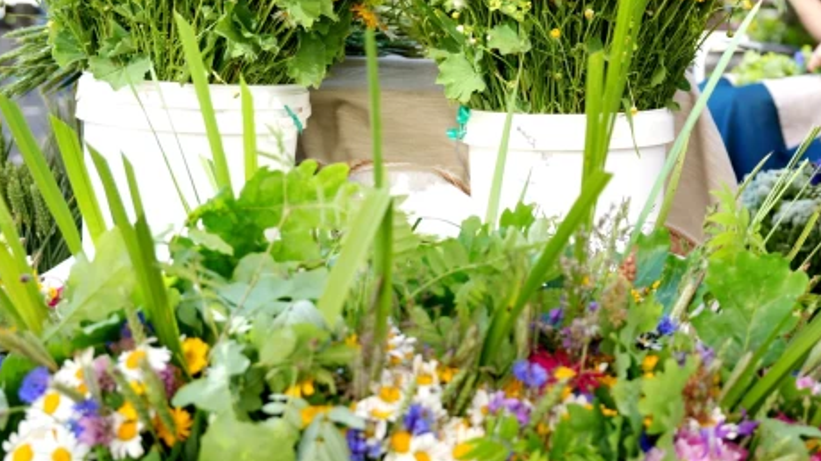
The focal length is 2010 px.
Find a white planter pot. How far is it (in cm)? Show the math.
Pixel: (181, 138)
Edges: (84, 147), (304, 124)
Size in the image = √((304 − 84)² + (147 − 124)²) = 221 px
Actual size ≈ 27.0 cm
Depth = focal length × actual size / size in the image = 2010 × 27.0 / 221 = 245.6 cm
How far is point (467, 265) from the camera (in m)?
2.068
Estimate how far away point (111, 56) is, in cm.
244.1
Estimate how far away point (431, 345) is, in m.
2.032
